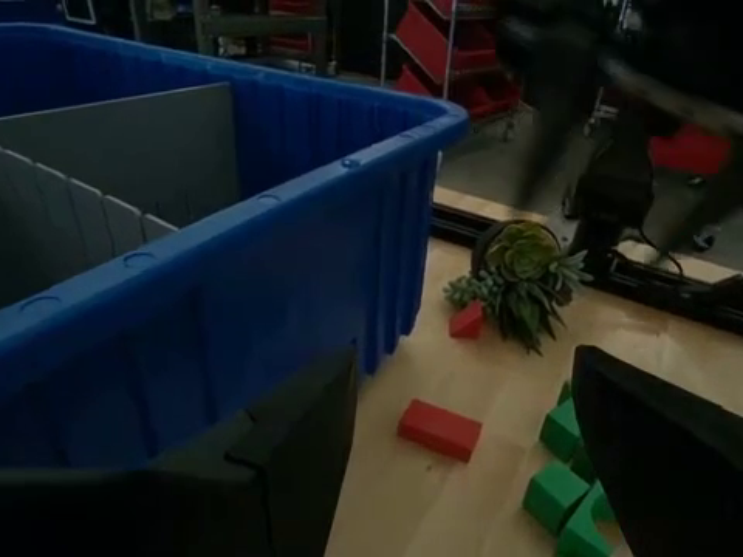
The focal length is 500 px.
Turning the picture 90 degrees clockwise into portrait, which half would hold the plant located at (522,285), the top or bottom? bottom
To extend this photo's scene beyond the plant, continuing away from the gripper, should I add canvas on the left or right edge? right
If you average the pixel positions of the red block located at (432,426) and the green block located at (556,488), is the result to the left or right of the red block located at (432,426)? right
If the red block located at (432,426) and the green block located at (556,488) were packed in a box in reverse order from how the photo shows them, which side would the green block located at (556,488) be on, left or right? left
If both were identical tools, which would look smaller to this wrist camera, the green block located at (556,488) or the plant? the plant
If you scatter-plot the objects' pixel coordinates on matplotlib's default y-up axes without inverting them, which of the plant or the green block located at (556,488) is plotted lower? the plant
